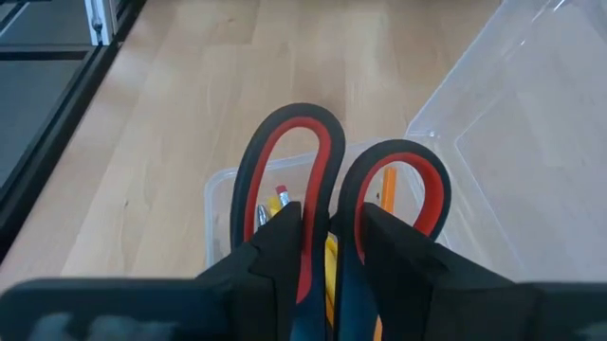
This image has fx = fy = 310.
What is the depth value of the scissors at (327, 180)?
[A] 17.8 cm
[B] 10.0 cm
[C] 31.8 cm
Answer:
[B] 10.0 cm
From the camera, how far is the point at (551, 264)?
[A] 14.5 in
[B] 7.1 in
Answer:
[B] 7.1 in
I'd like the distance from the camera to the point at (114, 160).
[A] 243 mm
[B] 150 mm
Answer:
[A] 243 mm
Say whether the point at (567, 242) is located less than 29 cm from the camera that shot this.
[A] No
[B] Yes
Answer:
[B] Yes
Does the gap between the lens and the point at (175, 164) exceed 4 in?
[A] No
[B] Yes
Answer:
[B] Yes
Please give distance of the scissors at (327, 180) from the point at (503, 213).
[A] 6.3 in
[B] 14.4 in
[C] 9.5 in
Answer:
[A] 6.3 in
